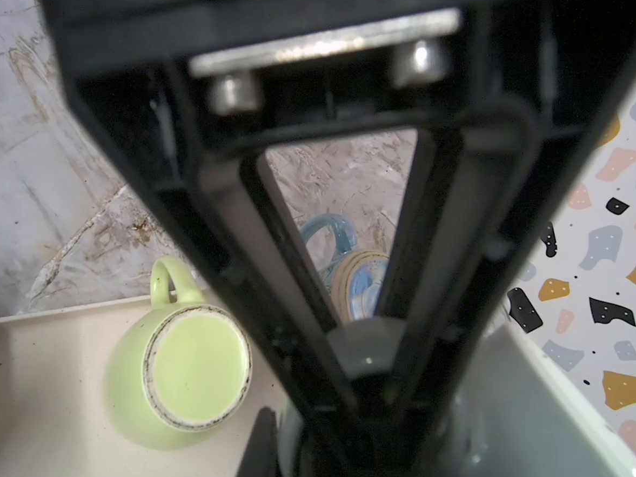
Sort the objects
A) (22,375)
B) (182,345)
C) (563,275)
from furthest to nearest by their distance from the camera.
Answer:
(563,275) > (22,375) > (182,345)

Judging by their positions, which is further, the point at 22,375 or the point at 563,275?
the point at 563,275

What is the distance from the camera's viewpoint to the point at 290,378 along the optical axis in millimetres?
64

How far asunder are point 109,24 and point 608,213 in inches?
22.30

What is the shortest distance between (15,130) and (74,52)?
332 millimetres

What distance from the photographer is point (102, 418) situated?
0.789 feet

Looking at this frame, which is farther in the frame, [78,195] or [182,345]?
[78,195]

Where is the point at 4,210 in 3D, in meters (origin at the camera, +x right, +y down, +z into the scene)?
(-0.234, -0.019, 0.253)

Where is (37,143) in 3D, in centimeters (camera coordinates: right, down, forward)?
(-23.4, -7.4, 28.2)

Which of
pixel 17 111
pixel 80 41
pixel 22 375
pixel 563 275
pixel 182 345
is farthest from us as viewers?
pixel 563 275

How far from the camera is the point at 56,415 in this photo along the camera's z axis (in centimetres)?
22.8

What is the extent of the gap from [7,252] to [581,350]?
2.054ft

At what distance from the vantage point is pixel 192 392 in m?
0.183

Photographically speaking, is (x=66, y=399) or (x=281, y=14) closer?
(x=281, y=14)

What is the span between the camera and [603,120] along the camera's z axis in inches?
1.63

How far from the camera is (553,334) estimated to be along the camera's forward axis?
527 millimetres

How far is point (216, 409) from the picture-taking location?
0.187 meters

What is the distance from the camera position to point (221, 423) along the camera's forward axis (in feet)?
0.617

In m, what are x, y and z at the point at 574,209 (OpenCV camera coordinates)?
(0.324, -0.036, 0.494)

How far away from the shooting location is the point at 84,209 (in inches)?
11.13

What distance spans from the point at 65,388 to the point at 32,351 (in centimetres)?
3.2

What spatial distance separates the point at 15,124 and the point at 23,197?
0.065 m

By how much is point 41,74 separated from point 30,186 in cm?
10.9
